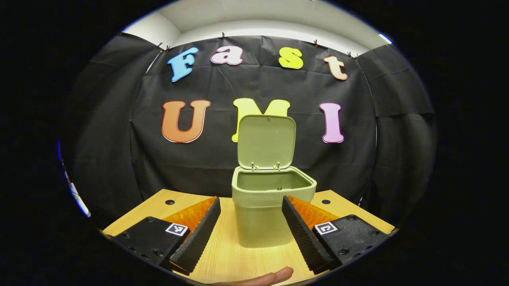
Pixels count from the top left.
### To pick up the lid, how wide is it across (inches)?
About 7.1 inches

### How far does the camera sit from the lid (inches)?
About 15.6 inches

